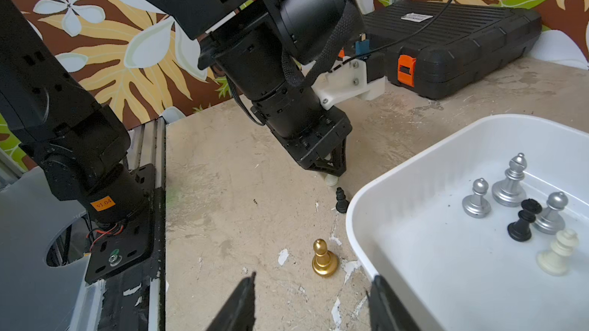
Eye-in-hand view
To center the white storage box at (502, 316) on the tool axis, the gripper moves 150 millimetres to the right and 114 millimetres down.
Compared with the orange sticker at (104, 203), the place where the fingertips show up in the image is lower.
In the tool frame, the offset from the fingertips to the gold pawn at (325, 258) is 14 millimetres to the right, 117 millimetres down and 116 millimetres forward.
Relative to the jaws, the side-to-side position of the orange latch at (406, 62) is 169 millimetres to the right.
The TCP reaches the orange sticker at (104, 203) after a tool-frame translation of 267 millimetres to the left, 121 millimetres down and 197 millimetres forward.
